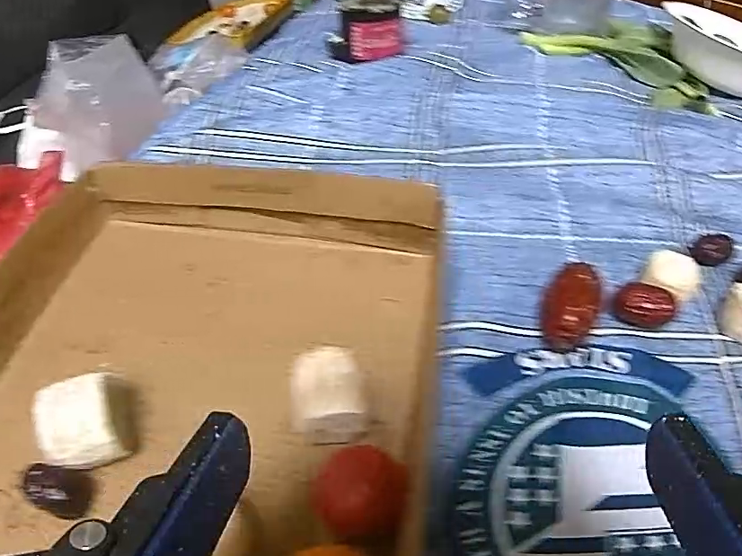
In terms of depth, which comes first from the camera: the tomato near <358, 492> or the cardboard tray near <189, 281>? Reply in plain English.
Going with the tomato.
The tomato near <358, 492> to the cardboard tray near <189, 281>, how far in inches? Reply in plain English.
6.0 inches
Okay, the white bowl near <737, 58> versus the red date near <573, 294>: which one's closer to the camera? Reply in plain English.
the red date
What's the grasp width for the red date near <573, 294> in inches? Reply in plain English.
The red date near <573, 294>: about 1.0 inches.
